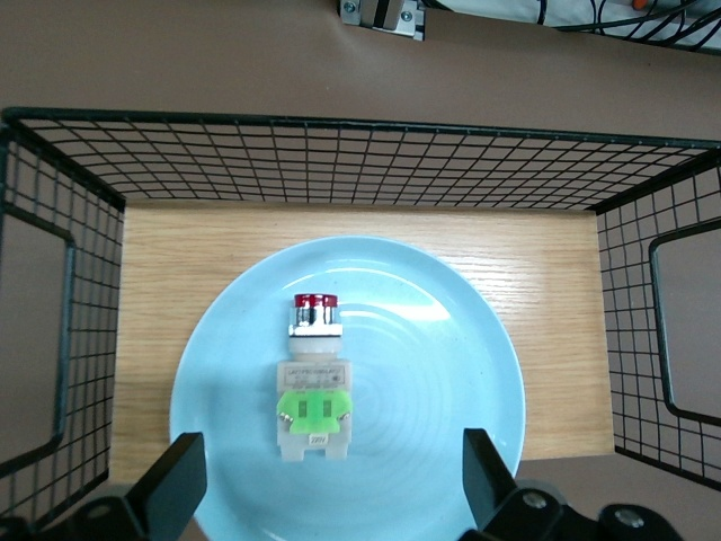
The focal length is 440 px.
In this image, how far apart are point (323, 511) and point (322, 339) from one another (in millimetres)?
92

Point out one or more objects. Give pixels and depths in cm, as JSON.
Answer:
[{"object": "red button", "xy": [312, 378], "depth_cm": 22.2}]

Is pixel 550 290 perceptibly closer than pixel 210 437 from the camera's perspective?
No

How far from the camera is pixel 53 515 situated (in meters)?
0.195

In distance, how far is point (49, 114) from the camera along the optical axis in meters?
0.156

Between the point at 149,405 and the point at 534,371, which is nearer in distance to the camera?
the point at 149,405

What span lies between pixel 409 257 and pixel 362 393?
0.081 meters

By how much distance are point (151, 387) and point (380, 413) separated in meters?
0.126

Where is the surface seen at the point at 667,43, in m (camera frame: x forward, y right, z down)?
(0.497, 0.348, -0.266)

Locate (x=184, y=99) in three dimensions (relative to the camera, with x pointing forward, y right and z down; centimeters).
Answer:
(41.5, -17.2, -16.8)

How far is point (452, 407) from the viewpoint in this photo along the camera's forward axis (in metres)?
0.252

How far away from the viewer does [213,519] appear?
0.212m

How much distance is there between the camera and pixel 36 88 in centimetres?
39.8

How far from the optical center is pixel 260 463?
0.756 feet

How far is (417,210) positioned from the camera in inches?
10.60

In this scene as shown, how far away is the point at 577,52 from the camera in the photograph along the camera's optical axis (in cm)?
47.9
